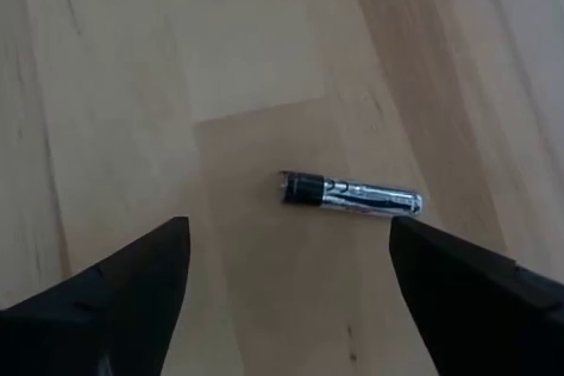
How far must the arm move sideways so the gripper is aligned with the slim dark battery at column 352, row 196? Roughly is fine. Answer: Right by 2 centimeters
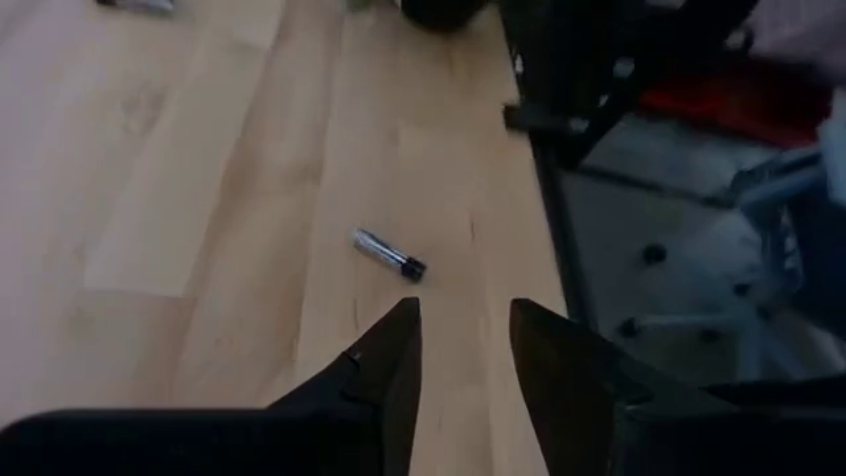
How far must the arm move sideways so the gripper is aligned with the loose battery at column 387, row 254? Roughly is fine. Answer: Left by 3 centimeters
